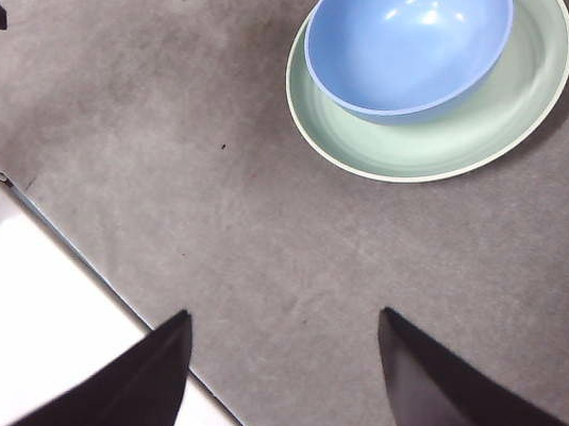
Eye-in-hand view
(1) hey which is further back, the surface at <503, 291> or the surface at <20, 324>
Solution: the surface at <20, 324>
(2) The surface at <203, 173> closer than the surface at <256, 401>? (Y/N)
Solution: N
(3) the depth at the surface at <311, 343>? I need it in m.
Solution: 0.334 m
